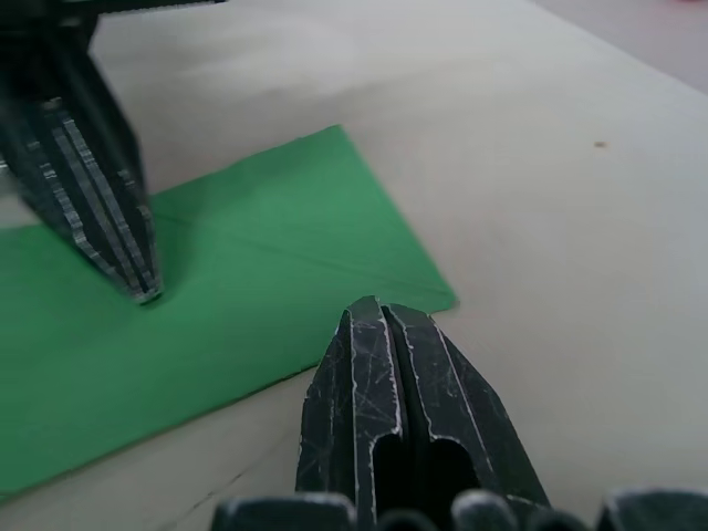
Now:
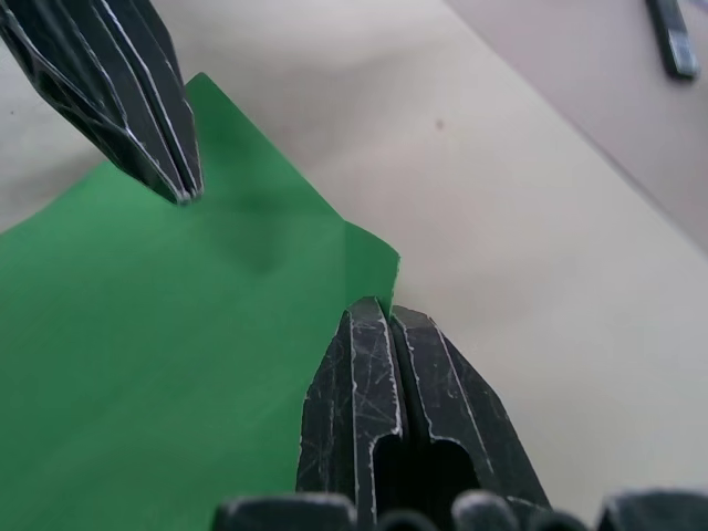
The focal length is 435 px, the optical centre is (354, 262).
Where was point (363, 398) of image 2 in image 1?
on the gripper
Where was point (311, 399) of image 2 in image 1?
on the gripper
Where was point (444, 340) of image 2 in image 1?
on the gripper
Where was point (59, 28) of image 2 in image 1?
moved
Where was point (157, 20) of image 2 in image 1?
moved
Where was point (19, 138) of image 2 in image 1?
hidden
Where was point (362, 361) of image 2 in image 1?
on the gripper
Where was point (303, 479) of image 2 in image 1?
on the gripper
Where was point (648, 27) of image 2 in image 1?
out of view
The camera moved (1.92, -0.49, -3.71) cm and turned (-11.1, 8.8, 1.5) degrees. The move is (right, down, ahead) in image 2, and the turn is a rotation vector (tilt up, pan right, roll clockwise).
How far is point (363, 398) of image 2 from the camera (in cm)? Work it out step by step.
Same point in image 1: it moves with the camera, so can't triangulate
Depth ≈ 6.2 cm
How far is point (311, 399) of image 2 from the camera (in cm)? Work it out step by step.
Same point in image 1: it moves with the camera, so can't triangulate
Depth ≈ 6.8 cm
